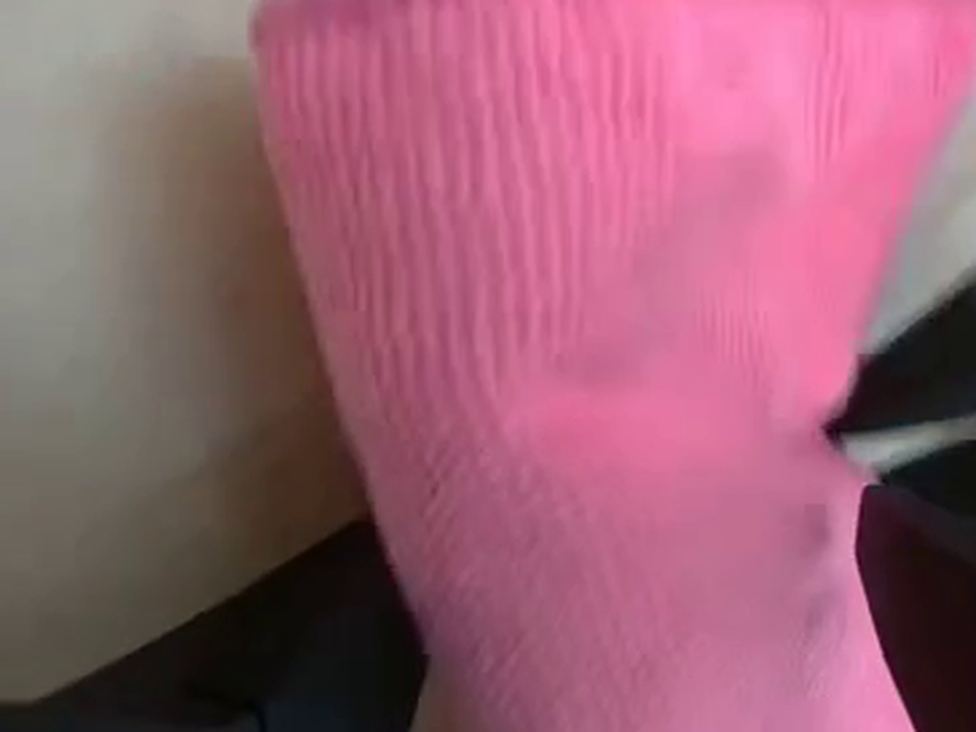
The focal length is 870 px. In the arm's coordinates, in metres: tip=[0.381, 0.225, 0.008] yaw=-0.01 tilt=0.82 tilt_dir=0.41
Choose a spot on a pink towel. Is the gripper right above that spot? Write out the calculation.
Pink towel: pixel (618, 366)
Spot straight below the gripper: (667, 518)
Gap right in the picture: about -0.020 m
Gap up in the picture: about 0.021 m
Picture right, in the arm's axes = (cos(yaw), sin(yaw)) = (cos(-0.01), sin(-0.01)) = (1.000, -0.010)
Picture up, in the arm's axes = (-sin(yaw), cos(yaw)) = (0.010, 1.000)
Move = gap right * picture right + gap up * picture up = -0.020 * (1.000, -0.010) + 0.021 * (0.010, 1.000) = (-0.020, 0.021) m
Goal = tip + move = (0.381, 0.225) + (-0.020, 0.021) = (0.361, 0.246) m
Length of the move = sqrt((-0.020)^2 + 0.021^2) = 0.029 m
Lined up (within 0.02 m)? 0.029 >= 0.02, so no
